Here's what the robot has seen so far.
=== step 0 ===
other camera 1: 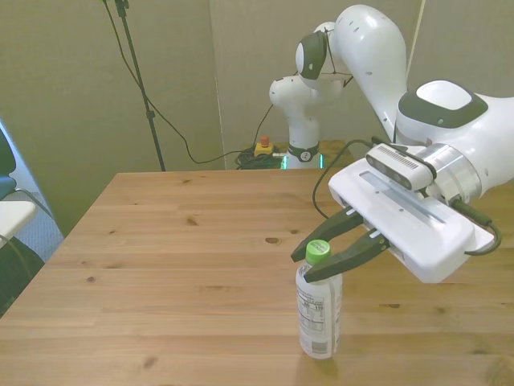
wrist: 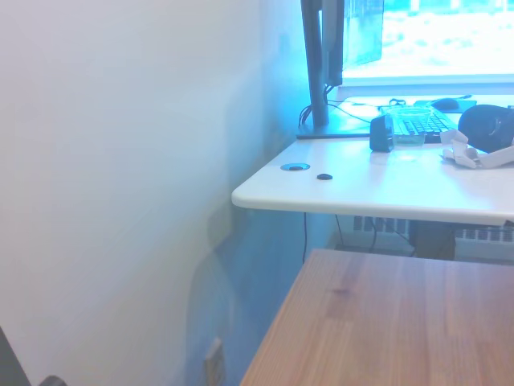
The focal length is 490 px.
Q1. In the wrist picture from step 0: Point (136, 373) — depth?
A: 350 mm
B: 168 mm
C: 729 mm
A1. C: 729 mm

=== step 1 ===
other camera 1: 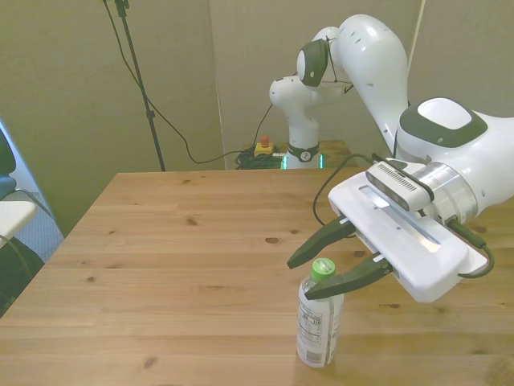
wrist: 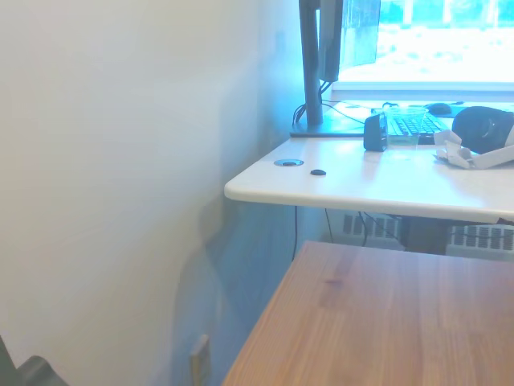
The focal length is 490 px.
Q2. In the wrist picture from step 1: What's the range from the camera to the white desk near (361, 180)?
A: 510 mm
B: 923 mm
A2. B: 923 mm

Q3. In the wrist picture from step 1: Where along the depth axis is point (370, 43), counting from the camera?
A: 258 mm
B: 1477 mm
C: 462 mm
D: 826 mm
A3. B: 1477 mm

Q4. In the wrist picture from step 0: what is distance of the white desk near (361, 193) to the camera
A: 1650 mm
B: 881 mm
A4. B: 881 mm

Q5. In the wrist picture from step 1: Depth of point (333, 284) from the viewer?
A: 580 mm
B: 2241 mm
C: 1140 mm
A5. A: 580 mm

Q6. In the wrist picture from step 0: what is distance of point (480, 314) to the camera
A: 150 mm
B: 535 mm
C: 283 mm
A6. B: 535 mm

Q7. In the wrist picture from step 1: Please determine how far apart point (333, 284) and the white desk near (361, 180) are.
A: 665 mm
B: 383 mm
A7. B: 383 mm

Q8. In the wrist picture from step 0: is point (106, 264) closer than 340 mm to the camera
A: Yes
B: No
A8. B: No

